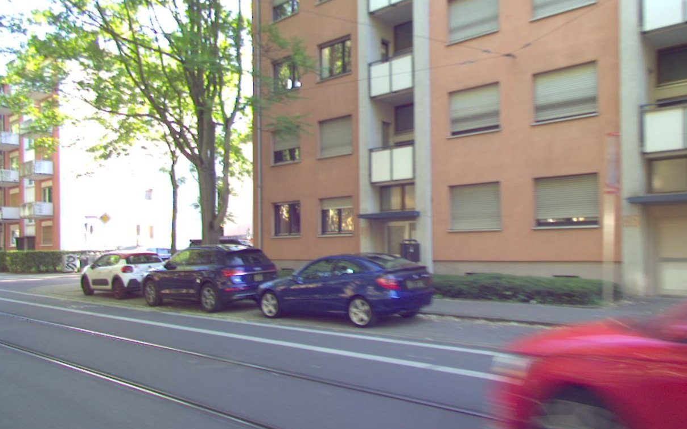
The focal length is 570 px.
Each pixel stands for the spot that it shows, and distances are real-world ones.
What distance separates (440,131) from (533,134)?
3138mm

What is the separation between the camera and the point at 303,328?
11299 mm

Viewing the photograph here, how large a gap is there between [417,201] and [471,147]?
7.83 ft

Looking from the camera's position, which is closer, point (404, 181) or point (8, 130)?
point (404, 181)

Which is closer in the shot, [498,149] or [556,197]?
[556,197]

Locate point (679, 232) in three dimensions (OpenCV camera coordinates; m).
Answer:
(8.16, 0.44, 13.44)

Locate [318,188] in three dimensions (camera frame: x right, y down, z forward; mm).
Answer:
(-924, -971, 21693)

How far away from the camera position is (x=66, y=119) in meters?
24.7

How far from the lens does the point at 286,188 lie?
75.3 ft

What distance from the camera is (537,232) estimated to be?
614 inches

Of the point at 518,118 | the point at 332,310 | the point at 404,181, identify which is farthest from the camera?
the point at 404,181

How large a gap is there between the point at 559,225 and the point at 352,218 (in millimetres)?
8048

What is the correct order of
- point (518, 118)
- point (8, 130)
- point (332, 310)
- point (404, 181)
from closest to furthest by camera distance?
1. point (332, 310)
2. point (518, 118)
3. point (404, 181)
4. point (8, 130)

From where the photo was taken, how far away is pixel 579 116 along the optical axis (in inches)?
594

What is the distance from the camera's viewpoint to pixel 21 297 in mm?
20653

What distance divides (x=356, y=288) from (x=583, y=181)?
7699mm

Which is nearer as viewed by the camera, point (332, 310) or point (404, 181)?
point (332, 310)

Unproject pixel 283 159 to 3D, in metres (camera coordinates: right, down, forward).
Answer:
(-2.40, -2.19, 23.43)

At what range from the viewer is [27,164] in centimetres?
3931

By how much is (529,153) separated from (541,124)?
0.79m

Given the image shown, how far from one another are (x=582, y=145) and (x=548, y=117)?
1.35m

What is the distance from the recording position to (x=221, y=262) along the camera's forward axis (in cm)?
1403

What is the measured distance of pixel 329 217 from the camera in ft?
72.0
